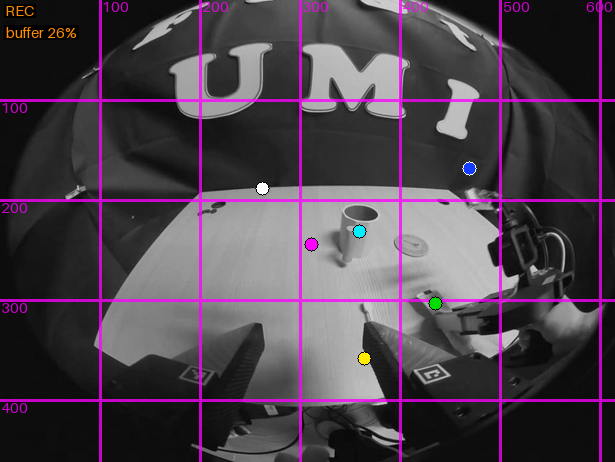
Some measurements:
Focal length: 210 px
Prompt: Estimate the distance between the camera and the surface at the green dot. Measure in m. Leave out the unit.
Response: 0.287

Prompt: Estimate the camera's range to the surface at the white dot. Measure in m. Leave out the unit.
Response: 0.763

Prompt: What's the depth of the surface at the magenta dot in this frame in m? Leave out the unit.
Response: 0.474

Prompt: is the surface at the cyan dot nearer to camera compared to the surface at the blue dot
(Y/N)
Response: Y

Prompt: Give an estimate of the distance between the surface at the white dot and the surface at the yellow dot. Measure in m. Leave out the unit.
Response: 0.704

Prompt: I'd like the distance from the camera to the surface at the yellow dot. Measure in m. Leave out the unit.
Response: 0.238

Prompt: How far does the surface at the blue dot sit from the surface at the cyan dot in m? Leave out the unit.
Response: 0.757

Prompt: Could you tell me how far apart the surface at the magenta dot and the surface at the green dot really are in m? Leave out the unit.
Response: 0.303

